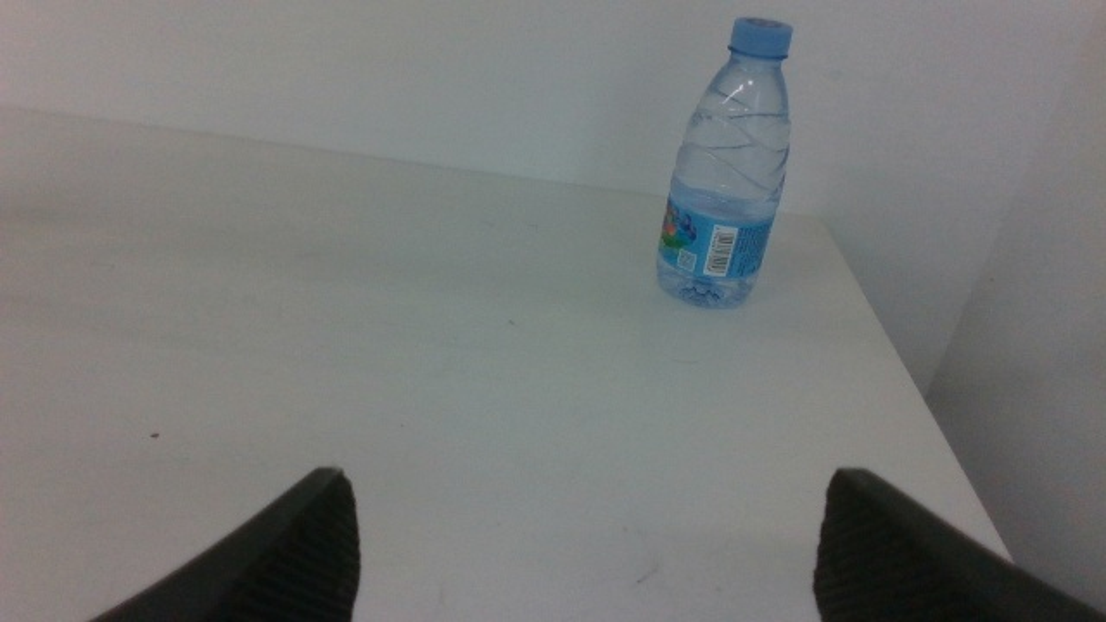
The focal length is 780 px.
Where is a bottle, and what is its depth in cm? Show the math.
Location: (731, 161)
Endpoints: (681, 148), (783, 176)
Apparent size = √((783 - 681)² + (176 - 148)²) = 106 px
Actual size ≈ 6.1 cm
Depth = focal length × actual size / apparent size = 780 × 6.1 / 106 = 44.9 cm
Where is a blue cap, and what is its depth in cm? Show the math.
Location: (762, 35)
Endpoints: (733, 32), (788, 42)
Apparent size = √((788 - 733)² + (42 - 32)²) = 56 px
Actual size ≈ 2.9 cm
Depth = focal length × actual size / apparent size = 780 × 2.9 / 56 = 40.4 cm
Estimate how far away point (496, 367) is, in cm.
40.9
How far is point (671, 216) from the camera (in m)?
0.478
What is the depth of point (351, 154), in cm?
62.6
